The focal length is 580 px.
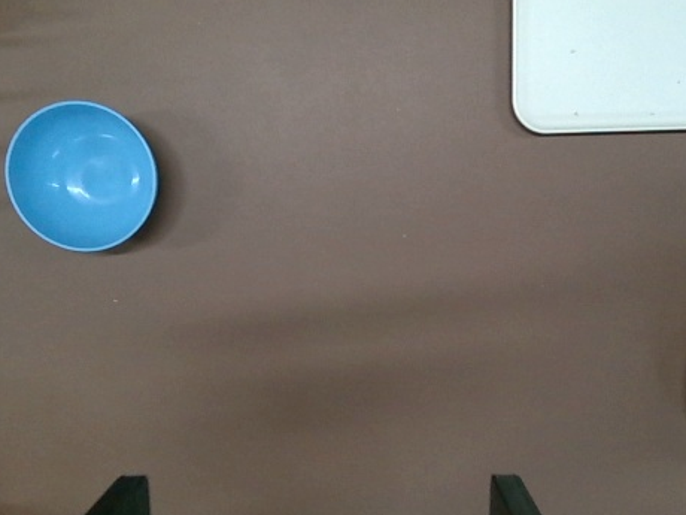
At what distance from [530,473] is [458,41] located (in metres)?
0.465

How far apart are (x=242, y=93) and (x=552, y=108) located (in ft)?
1.008

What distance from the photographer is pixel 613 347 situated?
1.997 feet

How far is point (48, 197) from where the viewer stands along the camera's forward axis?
55.2 centimetres

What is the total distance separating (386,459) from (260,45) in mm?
446

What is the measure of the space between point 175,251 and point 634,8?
1.692 feet

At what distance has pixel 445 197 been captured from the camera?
584 millimetres

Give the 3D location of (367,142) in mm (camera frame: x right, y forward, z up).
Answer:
(25, 576, 114)

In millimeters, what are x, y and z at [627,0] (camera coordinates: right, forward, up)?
(279, 561, 252)

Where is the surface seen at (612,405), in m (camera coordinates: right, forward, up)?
(0.294, 0.618, -0.162)

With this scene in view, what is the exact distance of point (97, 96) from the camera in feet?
1.856

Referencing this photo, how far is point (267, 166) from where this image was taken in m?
0.577

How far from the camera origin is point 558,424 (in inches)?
24.38

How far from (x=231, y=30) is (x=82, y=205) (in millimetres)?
222

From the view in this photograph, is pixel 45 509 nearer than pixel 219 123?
No

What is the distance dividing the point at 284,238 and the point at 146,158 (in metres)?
0.149

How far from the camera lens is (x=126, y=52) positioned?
56.1 centimetres

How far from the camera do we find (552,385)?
0.613m

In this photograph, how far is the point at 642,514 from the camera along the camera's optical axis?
636 millimetres

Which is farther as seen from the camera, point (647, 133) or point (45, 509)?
point (45, 509)
